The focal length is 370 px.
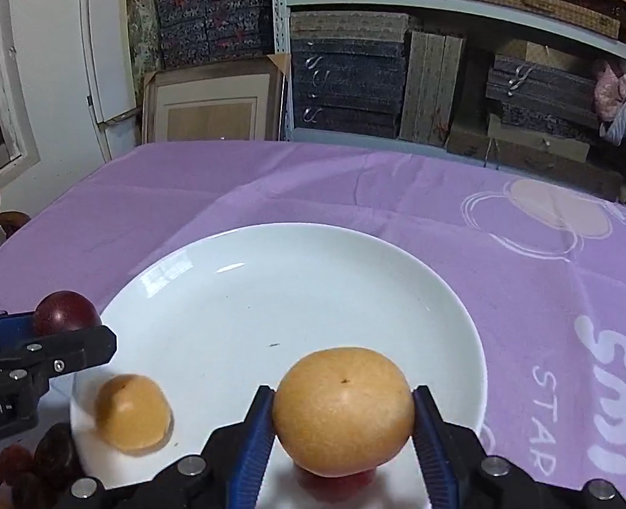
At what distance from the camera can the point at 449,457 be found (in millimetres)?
71

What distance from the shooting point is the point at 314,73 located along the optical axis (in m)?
1.200

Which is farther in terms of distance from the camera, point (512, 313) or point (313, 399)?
point (512, 313)

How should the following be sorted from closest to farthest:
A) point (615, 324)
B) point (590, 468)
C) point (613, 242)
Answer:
point (590, 468) < point (615, 324) < point (613, 242)

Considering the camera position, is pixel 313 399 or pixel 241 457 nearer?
pixel 241 457

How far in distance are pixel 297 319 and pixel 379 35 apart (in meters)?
1.123

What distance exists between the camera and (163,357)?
243mm

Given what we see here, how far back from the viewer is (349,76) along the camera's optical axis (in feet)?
3.833

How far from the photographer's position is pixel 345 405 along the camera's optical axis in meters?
0.097

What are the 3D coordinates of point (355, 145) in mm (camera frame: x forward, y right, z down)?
(1283, 145, -395)

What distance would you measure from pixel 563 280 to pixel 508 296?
74 millimetres

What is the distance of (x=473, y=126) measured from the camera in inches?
44.80

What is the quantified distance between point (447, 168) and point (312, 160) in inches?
7.54

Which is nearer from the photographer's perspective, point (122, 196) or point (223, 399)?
point (223, 399)

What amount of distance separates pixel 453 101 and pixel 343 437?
48.79 inches

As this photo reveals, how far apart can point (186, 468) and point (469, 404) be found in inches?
6.23

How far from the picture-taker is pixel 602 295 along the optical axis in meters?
0.277

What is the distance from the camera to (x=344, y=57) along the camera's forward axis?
1.132 meters

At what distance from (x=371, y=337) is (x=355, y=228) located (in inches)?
5.79

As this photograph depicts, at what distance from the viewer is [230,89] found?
122.7 cm

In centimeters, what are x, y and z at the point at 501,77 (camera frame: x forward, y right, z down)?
(95.1, 56.7, -57.7)

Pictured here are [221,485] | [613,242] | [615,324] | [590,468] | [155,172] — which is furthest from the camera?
[155,172]

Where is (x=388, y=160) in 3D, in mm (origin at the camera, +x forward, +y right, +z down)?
(516, 106, -138)
